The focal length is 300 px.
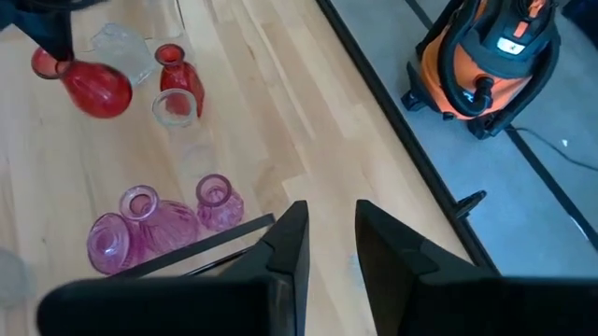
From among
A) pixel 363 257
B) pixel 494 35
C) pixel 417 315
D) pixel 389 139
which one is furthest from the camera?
pixel 494 35

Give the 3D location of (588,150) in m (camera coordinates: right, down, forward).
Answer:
(1.655, -0.095, 1.708)

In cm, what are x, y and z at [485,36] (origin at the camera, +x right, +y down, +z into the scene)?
(79.6, -55.4, 127.0)

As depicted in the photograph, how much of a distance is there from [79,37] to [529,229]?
187.3 cm

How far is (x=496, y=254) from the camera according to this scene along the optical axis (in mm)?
1394

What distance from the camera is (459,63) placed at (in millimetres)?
1327

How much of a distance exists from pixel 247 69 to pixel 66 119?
0.317 metres

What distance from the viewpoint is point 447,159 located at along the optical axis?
1562 millimetres

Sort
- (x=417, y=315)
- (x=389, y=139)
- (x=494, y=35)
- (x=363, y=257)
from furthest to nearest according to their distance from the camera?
(x=494, y=35) → (x=389, y=139) → (x=363, y=257) → (x=417, y=315)

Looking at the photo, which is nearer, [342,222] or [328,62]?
[342,222]

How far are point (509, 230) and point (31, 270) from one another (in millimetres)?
1747

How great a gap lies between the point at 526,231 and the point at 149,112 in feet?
5.636

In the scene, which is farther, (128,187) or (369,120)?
(369,120)

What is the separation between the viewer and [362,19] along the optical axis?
195.1 cm

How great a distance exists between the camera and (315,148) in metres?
0.536

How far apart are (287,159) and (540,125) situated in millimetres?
1900

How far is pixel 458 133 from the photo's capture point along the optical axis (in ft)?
5.389

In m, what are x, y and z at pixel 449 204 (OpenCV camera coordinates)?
(0.258, 0.063, 0.510)

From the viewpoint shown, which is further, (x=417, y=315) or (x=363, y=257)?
(x=363, y=257)

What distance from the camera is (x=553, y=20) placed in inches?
47.42

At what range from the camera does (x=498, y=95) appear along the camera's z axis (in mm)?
1337

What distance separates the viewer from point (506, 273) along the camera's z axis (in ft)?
4.477

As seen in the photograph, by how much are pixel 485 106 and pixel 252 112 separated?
44.91 inches
